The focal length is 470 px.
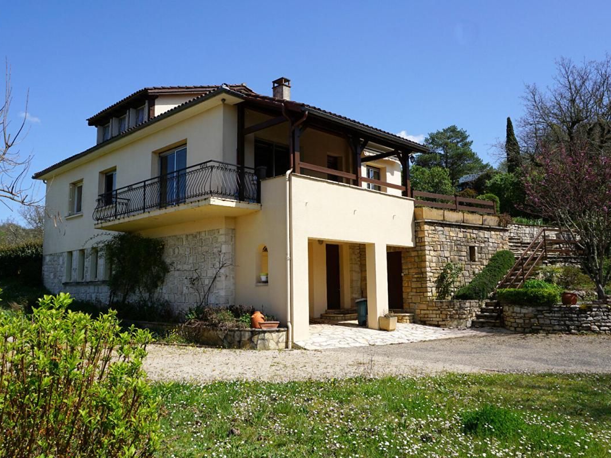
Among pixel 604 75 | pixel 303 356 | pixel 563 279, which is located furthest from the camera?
pixel 604 75

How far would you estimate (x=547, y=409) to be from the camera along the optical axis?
555 cm

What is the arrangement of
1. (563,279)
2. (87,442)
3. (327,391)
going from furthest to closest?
(563,279) > (327,391) > (87,442)

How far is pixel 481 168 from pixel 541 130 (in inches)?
304

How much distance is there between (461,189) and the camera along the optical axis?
39.1 meters

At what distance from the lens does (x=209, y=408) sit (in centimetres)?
534

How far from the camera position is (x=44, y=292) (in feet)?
64.2

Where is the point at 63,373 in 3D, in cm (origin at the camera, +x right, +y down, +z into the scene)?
(-130, 78, 250)

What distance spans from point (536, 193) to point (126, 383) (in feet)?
55.0

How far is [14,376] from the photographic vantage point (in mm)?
2493

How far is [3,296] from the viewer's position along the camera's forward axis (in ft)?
61.7

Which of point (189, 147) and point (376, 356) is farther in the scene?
point (189, 147)

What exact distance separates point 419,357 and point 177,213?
7.45 metres

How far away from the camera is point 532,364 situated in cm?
910

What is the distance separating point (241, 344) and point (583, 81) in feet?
98.9

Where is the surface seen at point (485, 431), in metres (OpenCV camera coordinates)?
(1.75, 1.97, 4.59)

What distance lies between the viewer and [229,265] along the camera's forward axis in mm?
13165

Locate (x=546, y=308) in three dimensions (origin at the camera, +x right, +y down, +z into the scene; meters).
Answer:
(7.19, 2.37, 14.12)

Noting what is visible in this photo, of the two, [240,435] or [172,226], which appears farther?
[172,226]

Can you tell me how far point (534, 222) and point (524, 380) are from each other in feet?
68.1

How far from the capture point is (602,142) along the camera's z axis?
1154 inches

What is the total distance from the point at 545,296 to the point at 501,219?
215 inches

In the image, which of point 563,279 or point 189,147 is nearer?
point 189,147
